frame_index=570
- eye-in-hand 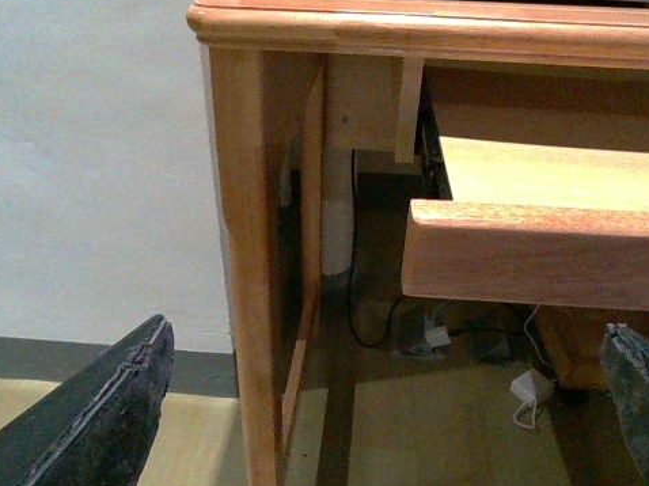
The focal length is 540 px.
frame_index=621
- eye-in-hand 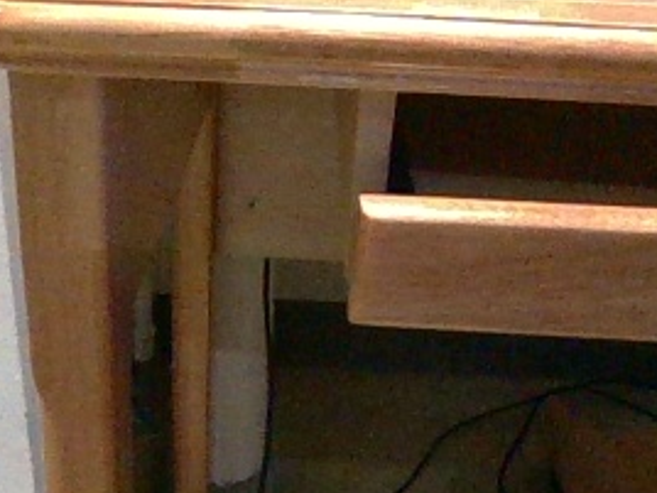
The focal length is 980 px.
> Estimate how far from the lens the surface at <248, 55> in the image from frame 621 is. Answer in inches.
~13.5 inches.
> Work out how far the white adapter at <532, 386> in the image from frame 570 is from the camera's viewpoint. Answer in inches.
~38.0 inches.
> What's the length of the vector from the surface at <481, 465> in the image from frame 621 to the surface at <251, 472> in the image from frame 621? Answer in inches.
~14.6 inches.
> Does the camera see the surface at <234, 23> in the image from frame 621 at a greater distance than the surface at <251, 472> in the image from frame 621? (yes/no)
No.
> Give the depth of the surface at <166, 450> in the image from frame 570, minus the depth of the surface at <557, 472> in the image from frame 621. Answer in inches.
-13.3 inches.
